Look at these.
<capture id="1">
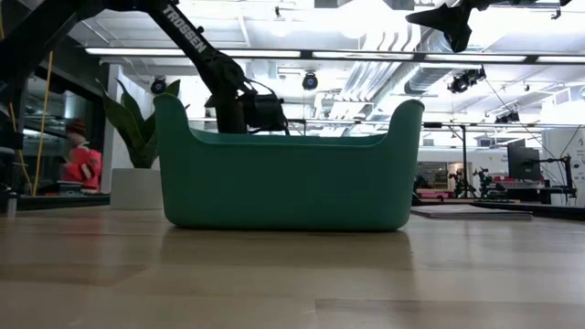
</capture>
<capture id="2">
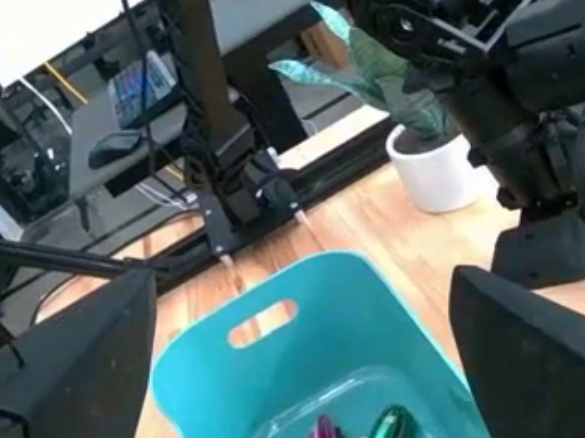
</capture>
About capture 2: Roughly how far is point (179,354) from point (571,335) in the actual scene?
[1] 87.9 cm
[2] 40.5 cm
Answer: 2
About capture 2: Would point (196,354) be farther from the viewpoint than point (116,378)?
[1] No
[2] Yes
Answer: 2
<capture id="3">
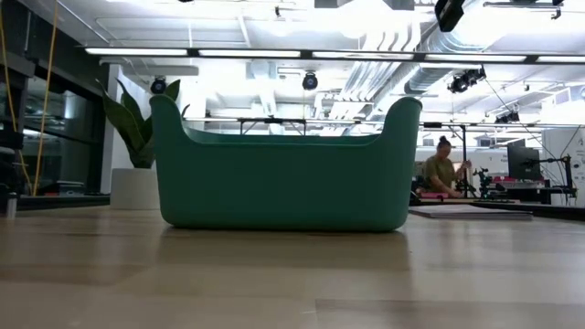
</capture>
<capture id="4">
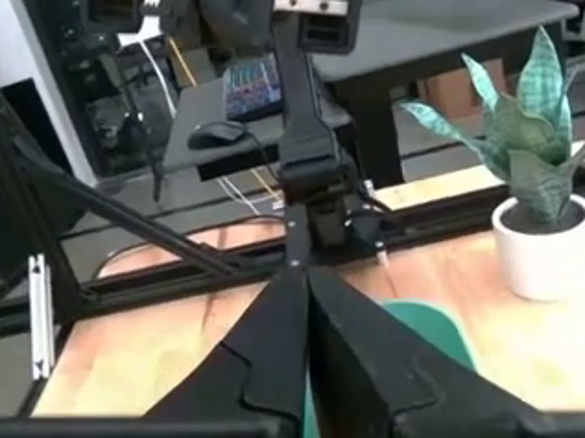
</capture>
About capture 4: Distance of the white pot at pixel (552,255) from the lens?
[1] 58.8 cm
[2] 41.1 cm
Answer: 1
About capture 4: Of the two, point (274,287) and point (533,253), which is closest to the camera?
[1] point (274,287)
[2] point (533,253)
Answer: 1
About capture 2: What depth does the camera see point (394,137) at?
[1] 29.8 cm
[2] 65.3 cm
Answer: 2
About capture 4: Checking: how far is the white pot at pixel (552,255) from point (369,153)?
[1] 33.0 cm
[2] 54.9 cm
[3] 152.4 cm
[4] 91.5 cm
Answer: 2
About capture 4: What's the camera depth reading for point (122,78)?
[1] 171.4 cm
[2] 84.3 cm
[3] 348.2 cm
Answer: 3
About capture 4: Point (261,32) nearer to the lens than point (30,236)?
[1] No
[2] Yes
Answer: 2
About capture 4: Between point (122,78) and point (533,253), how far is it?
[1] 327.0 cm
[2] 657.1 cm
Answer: 1
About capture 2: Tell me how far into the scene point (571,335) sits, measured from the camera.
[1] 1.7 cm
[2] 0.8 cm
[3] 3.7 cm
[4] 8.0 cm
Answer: 4
